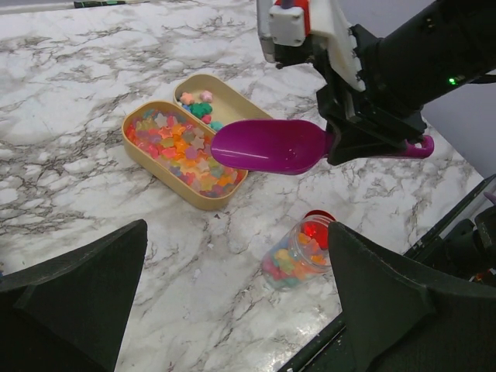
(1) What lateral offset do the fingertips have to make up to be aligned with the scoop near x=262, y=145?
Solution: 0.020 m right
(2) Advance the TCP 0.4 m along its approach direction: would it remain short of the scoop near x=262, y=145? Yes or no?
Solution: No
